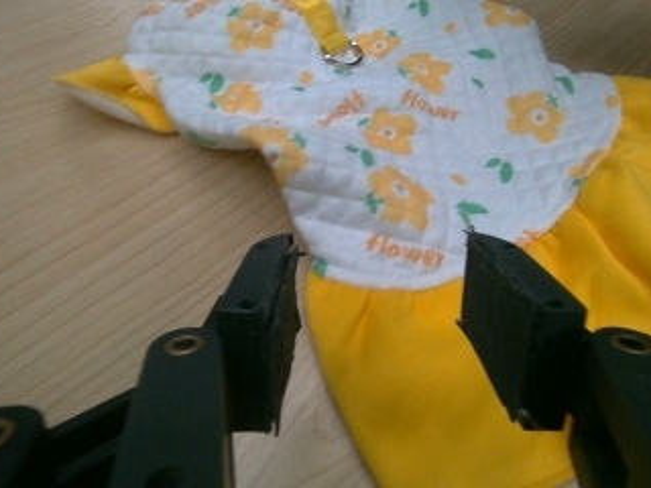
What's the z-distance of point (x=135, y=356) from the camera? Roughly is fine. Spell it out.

Sixteen centimetres.

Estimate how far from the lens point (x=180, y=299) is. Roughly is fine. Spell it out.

Seventeen centimetres.

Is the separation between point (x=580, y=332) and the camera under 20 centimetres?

Yes.

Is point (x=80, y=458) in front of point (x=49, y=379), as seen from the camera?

Yes.

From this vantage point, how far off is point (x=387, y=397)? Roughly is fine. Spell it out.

Fourteen centimetres.

